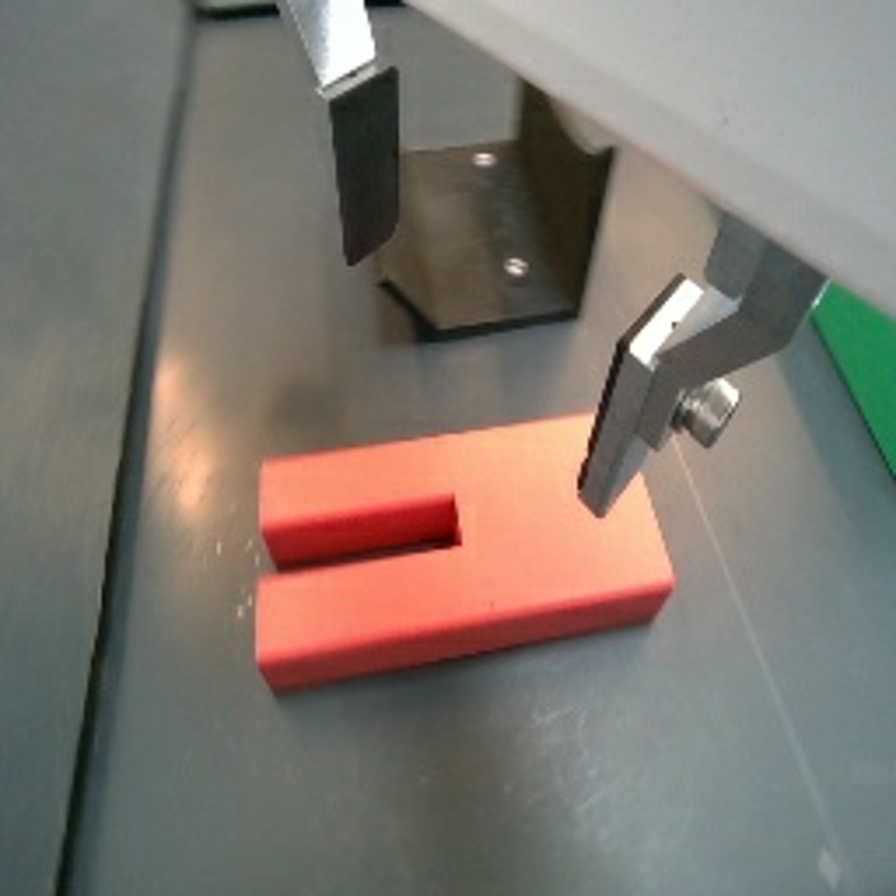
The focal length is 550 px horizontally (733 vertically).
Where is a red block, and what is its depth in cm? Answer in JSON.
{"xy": [523, 561], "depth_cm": 20.1}
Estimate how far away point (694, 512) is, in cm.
24.0
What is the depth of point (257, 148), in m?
0.357
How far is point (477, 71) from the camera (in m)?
0.405
